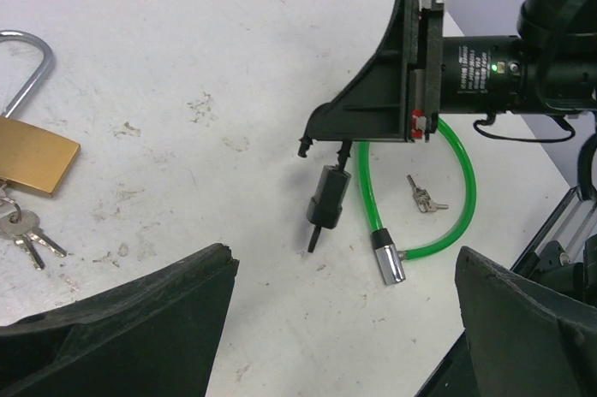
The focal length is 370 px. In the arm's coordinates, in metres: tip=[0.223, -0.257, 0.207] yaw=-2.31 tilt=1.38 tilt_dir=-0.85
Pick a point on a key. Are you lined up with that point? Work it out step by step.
Key: at (21, 231)
Spot straight below the gripper: (228, 322)
Gap right in the picture ≈ -0.149 m
Gap up in the picture ≈ 0.047 m
Picture right, in the arm's axes = (cos(yaw), sin(yaw)) = (cos(-2.31), sin(-2.31)) = (-0.674, -0.739)
Picture up, in the arm's axes = (-sin(yaw), cos(yaw)) = (0.739, -0.674)
Move = gap right × picture right + gap up × picture up = -0.149 × (-0.674, -0.739) + 0.047 × (0.739, -0.674) = (0.135, 0.078) m
Goal = tip + move = (0.223, -0.257) + (0.135, 0.078) = (0.358, -0.179) m
Distance to move = √(0.135² + 0.078²) = 0.156 m
Lined up (within 0.02 m)? 0.156 ≥ 0.02, so no
